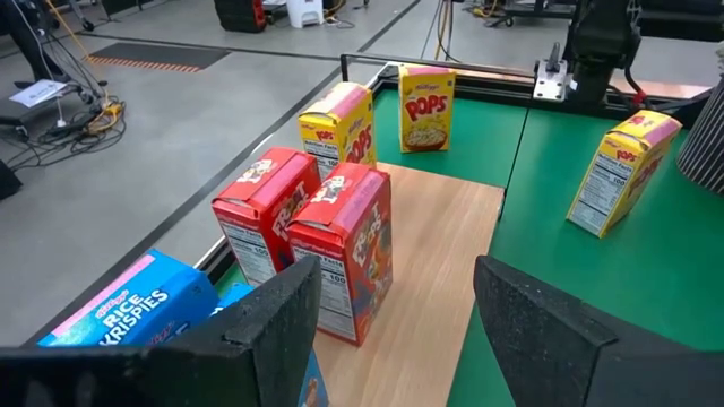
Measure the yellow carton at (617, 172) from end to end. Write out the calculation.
True size ≈ 13.7 cm
Opposite edges: (584, 227), (655, 112)
Apparent size = sqrt((655 - 584)^2 + (227 - 112)^2) = 135 px
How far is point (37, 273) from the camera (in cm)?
161.0
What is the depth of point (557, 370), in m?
0.068
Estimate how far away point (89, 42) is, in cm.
395.9
